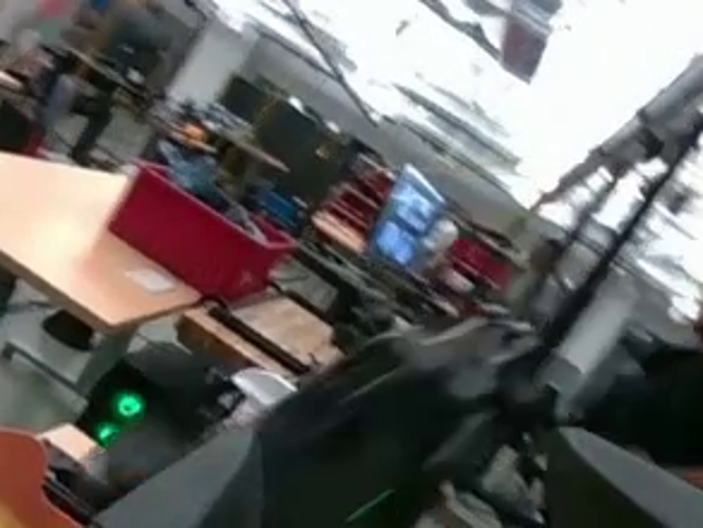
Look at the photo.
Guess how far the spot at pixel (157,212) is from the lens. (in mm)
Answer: It's roughly 2167 mm from the lens.
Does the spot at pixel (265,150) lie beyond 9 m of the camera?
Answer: No.
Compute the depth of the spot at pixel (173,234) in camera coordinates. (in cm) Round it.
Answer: Maybe 215 cm.
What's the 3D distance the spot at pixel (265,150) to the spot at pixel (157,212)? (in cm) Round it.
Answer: The distance is about 284 cm.
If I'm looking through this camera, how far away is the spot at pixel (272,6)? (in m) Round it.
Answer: That's 5.48 m.
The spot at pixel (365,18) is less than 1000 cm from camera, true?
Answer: Yes.
